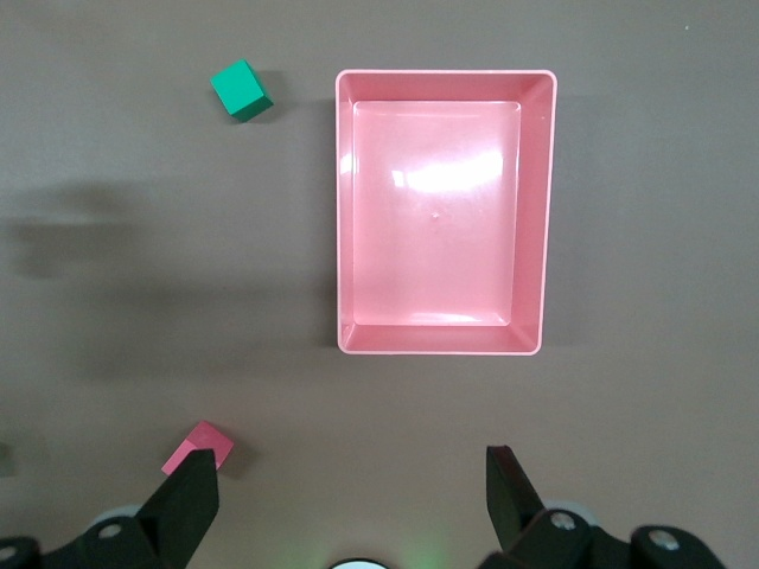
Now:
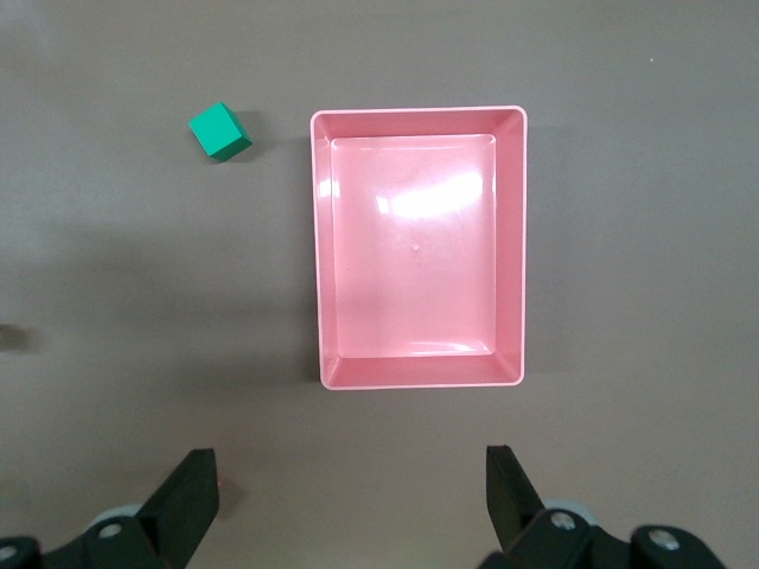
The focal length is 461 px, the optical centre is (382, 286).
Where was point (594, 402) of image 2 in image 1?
[607, 376]
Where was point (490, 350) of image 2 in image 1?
[505, 321]
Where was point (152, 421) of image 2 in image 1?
[168, 381]
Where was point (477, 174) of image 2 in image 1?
[501, 143]
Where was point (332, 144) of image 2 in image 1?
[354, 107]
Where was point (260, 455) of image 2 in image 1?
[273, 418]
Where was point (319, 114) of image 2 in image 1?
[344, 73]
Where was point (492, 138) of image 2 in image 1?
[518, 105]
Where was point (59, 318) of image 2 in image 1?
[77, 276]
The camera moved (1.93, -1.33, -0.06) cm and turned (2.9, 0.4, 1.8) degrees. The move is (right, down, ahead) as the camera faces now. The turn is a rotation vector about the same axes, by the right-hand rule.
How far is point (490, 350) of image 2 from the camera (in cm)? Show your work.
Match in image 1: (505, 321)
Lens distortion: small
With the camera's turn undone = (505, 321) rotated by (-2.9, -0.4, -1.8) degrees = (504, 341)
Shift in x = 504 − 490 = 14 px
Pixels from centre = 504 − 382 = 122 px
Depth = (focal length × move right − pixels from centre × move ahead) ÷ shift = (461 × 1.93 − 122 × (-0.06)) ÷ 14 = (889.73 − (-7.32)) ÷ 14 = 897.05 ÷ 14 = 64.1 cm
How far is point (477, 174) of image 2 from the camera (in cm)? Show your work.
Match in image 1: (501, 143)
Lens distortion: small
With the camera's turn undone = (501, 143) rotated by (-2.9, -0.4, -1.8) degrees = (492, 165)
Shift in x = 492 − 477 = 15 px
Pixels from centre = 492 − 382 = 110 px
Depth = (focal length × move right − pixels from centre × move ahead) ÷ shift = (461 × 1.93 − 110 × (-0.06)) ÷ 15 = (889.73 − (-6.6)) ÷ 15 = 896.33 ÷ 15 = 59.8 cm
